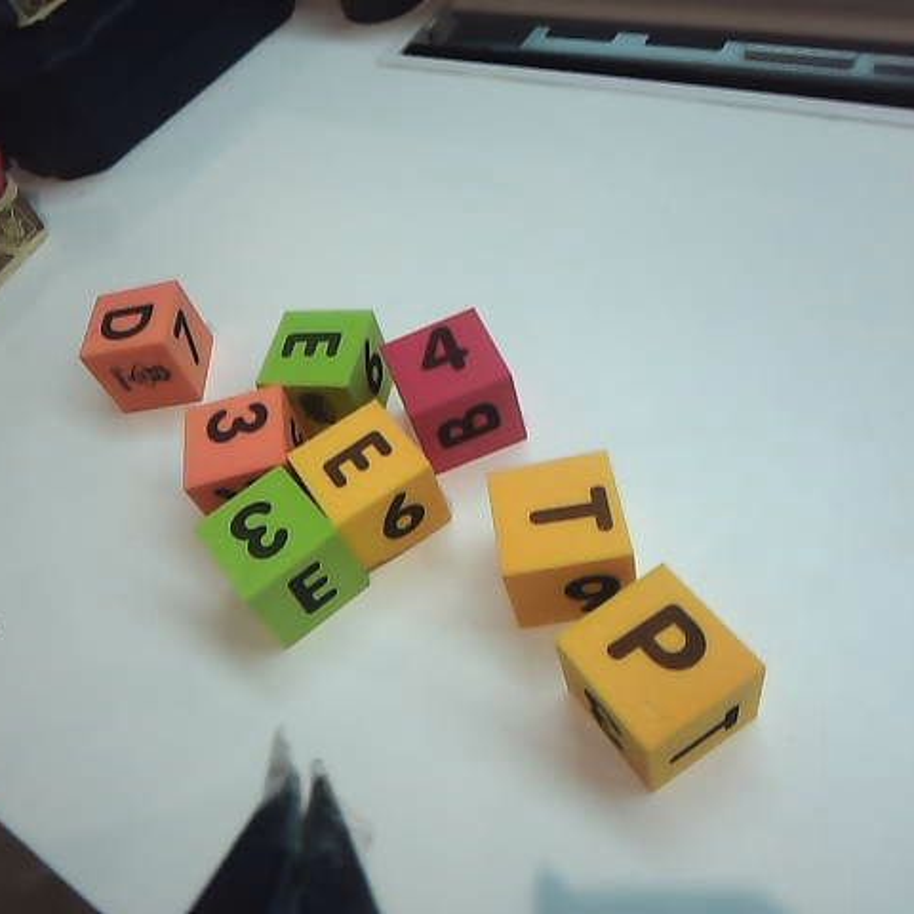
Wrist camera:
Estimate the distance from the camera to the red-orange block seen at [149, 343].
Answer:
0.471 m
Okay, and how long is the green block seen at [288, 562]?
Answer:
0.070 m
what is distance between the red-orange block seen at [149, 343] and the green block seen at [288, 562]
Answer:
0.174 m
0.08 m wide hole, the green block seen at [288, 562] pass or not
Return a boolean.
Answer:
true
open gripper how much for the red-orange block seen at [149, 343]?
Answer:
0.077 m
